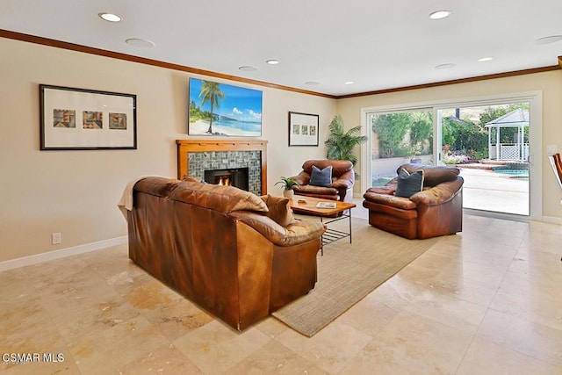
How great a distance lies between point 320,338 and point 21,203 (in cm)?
336

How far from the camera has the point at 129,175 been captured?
4.20 m

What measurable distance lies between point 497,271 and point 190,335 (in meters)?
2.88

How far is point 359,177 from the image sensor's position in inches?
291

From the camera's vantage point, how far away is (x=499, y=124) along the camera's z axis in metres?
5.49

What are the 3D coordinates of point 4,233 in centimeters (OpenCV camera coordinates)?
(-284, 47, 333)

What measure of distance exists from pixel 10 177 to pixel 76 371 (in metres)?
2.48

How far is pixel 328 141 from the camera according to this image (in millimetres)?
7387

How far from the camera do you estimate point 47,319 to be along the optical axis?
2.37m

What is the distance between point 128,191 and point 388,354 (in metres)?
2.73

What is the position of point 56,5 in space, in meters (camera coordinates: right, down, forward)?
(-1.85, -1.50, 2.67)

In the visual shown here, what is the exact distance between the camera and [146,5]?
8.82 feet

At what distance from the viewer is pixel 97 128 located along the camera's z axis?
3.85m

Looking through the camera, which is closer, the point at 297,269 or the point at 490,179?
the point at 297,269

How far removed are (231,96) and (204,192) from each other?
3.19 meters

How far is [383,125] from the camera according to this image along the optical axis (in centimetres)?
704

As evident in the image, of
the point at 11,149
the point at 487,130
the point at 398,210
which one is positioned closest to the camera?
the point at 11,149

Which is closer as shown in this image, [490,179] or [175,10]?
[175,10]

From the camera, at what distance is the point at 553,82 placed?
488 centimetres

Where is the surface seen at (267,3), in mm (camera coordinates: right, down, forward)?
(-112, -1512, 2658)

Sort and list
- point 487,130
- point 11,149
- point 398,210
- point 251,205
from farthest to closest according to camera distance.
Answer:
point 487,130 → point 398,210 → point 11,149 → point 251,205

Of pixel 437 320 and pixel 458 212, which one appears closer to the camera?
pixel 437 320

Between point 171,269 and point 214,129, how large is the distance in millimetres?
2795
